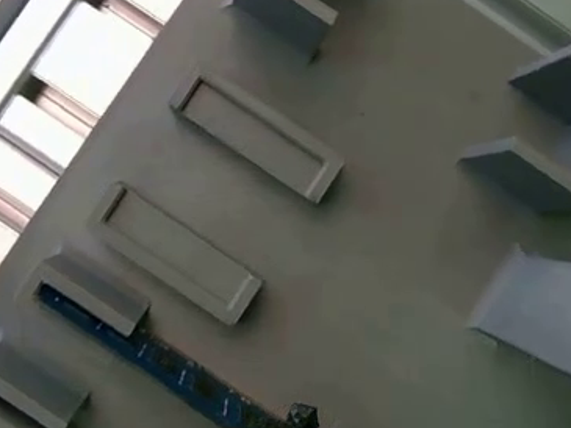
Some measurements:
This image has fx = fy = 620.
Give me the depth of the surface at (201, 278). [millimeters] 198 mm
Distance between the surface at (404, 360) and the surface at (319, 285) please
[millimeters] 39 mm
Could you tell me how far apart the surface at (199, 331) and the surface at (413, 316) really are, in millimeters? 73 mm
Estimate the distance from the camera to the surface at (404, 360). [millimeters] 216 mm
